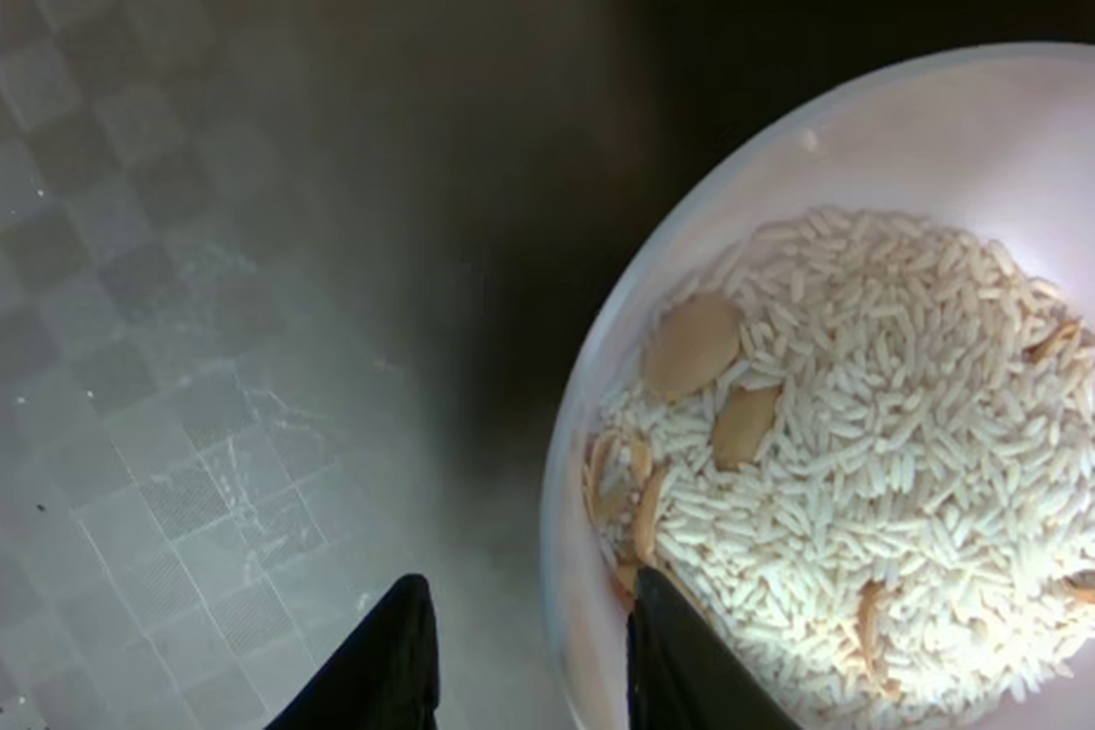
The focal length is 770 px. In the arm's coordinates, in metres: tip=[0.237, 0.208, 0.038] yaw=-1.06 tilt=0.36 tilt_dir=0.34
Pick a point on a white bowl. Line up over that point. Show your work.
White bowl: pixel (904, 387)
Where the gripper would land: (501, 530)
Offset right in the picture ≈ 0.066 m
Offset up in the picture ≈ 0.028 m
Picture right, in the arm's axes = (cos(yaw), sin(yaw)) = (cos(-1.06), sin(-1.06)) = (0.489, -0.872)
Picture up, in the arm's axes = (-sin(yaw), cos(yaw)) = (0.872, 0.489)
Move = offset right × picture right + offset up × picture up = 0.066 × (0.489, -0.872) + 0.028 × (0.872, 0.489) = (0.057, -0.044) m
Goal = tip + move = (0.237, 0.208) + (0.057, -0.044) = (0.294, 0.164) m
Distance to move = √(0.057² + (-0.044)²) = 0.072 m
Lined up before the move (within 0.02 m)? 0.072 ≥ 0.02, so no
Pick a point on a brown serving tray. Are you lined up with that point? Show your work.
Brown serving tray: pixel (122, 292)
Where the gripper would land: (501, 530)
Offset right in the picture ≈ -0.066 m
Offset up in the picture ≈ 0.042 m
Picture right, in the arm's axes = (cos(yaw), sin(yaw)) = (cos(-1.06), sin(-1.06)) = (0.489, -0.872)
Picture up, in the arm's axes = (-sin(yaw), cos(yaw)) = (0.872, 0.489)
Move = offset right × picture right + offset up × picture up = -0.066 × (0.489, -0.872) + 0.042 × (0.872, 0.489) = (0.004, 0.078) m
Goal = tip + move = (0.237, 0.208) + (0.004, 0.078) = (0.241, 0.286) m
Distance to move = √(0.004² + 0.078²) = 0.078 m
Lined up (within 0.02 m)? 0.078 ≥ 0.02, so no
